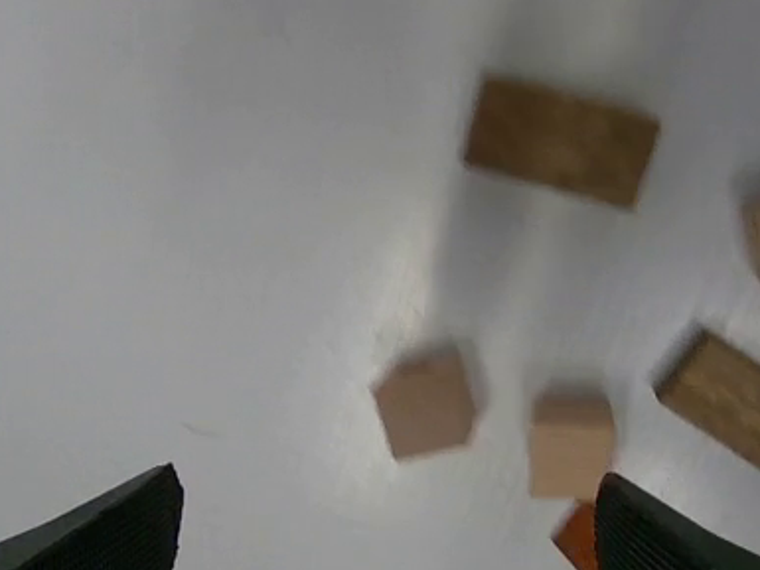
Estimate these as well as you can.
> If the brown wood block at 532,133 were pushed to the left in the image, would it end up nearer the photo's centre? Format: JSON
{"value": "yes"}
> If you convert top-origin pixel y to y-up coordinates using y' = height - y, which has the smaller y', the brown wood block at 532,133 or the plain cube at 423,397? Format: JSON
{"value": "the plain cube"}
